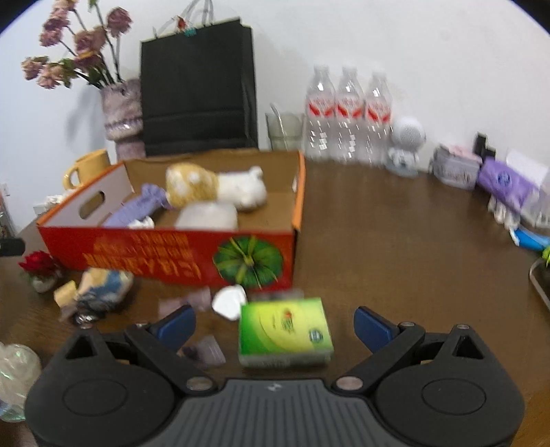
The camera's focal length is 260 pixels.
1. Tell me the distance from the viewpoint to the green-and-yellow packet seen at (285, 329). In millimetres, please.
Approximately 179 mm.
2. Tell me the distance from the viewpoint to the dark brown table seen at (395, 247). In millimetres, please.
Approximately 293 mm.
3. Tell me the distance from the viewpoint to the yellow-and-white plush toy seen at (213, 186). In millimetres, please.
Approximately 315 mm.
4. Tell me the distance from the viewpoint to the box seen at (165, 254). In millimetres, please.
Approximately 217 mm.
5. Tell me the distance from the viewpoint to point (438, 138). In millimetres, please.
Approximately 505 mm.
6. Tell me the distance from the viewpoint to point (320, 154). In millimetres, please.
Approximately 563 mm.
